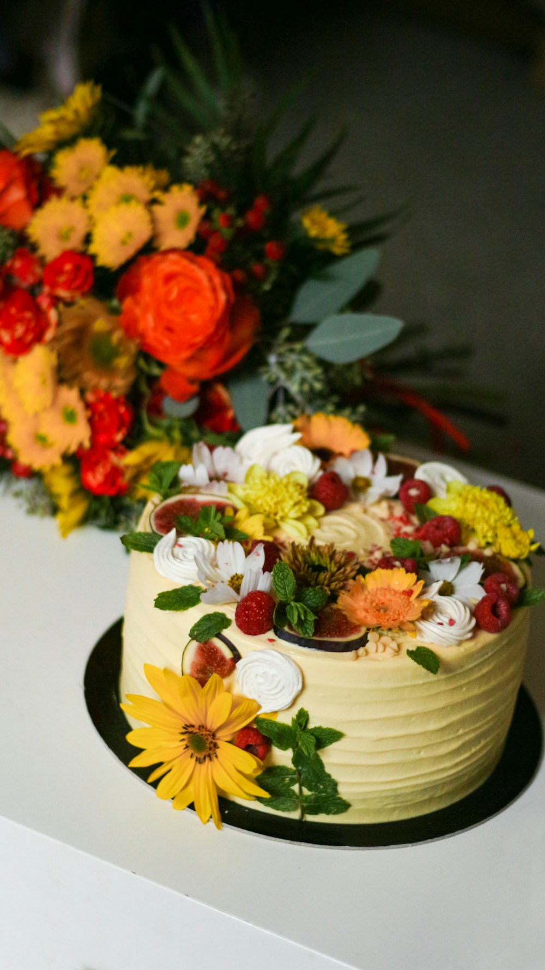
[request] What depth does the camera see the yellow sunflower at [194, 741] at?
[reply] 0.669 m.
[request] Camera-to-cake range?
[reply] 0.668 m.
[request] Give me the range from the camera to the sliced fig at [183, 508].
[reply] 0.739 m.
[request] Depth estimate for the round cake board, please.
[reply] 0.686 m.
